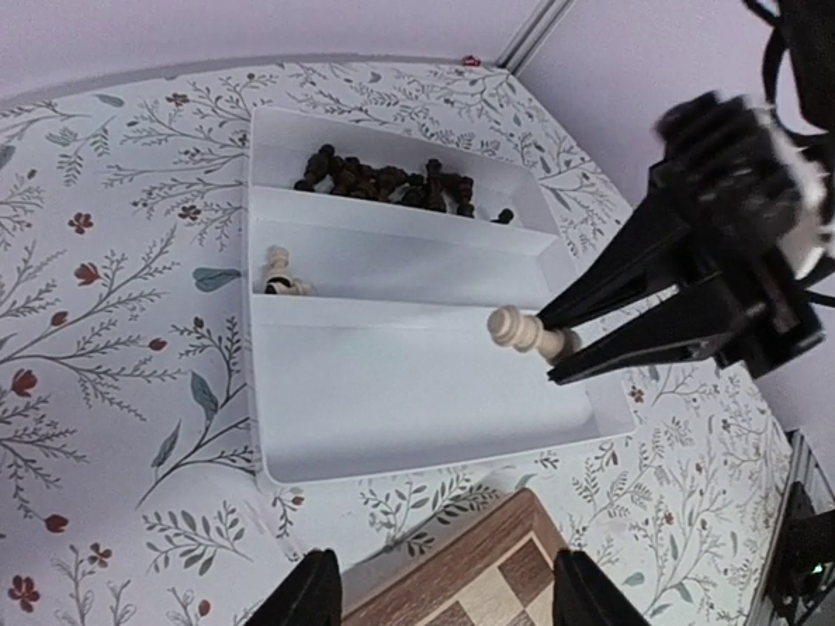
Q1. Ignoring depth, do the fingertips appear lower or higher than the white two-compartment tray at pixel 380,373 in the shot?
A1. Lower.

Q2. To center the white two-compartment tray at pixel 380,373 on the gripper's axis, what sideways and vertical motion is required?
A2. 4.1cm left, then 6.2cm down.

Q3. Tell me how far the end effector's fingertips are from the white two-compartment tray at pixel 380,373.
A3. 20.4cm.

